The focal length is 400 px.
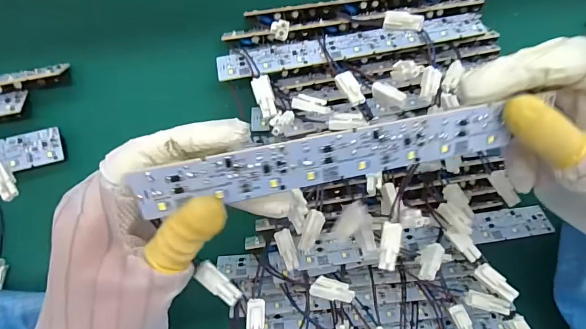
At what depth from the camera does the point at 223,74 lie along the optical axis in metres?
0.27

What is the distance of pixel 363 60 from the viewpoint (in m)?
0.30

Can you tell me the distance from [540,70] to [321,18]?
0.554 feet

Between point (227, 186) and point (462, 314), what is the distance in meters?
0.19

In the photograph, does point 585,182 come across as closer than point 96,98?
Yes

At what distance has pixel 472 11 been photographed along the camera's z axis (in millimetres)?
287

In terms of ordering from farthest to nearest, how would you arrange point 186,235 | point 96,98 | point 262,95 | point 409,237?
1. point 96,98
2. point 409,237
3. point 262,95
4. point 186,235

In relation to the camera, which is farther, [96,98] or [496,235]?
[96,98]

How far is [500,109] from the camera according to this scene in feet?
0.58

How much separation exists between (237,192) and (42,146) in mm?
190

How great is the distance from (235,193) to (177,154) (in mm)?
29

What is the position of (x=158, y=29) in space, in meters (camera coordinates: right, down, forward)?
(-0.156, -0.157, 0.474)

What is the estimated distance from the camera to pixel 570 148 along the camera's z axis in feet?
0.55

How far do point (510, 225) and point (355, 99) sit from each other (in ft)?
0.51

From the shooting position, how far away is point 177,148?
6.60 inches

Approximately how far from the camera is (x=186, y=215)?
0.17m

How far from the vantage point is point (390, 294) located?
0.29 m

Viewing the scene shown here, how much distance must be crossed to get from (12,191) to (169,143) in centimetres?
14.8

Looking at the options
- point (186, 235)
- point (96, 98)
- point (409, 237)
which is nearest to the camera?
point (186, 235)

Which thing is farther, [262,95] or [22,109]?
[22,109]

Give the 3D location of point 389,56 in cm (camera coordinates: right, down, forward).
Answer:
(7.4, -8.2, 29.9)

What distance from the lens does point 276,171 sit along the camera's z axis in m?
0.17

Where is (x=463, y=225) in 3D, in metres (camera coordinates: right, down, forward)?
(0.104, 0.037, 0.237)
